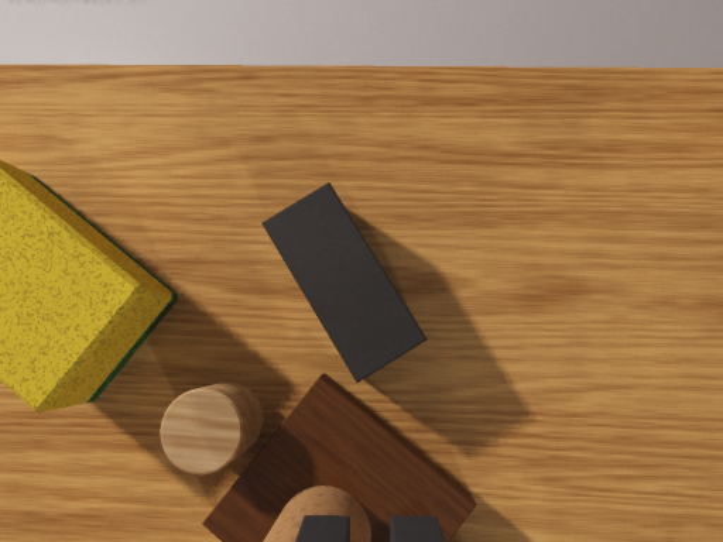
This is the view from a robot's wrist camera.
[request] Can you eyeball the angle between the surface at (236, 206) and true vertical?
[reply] 90 degrees
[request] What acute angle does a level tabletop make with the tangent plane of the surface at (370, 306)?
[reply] 0 degrees
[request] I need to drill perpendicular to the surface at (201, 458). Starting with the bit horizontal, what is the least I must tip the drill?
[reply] 90 degrees
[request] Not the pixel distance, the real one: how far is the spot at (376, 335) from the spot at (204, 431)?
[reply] 7.0 cm
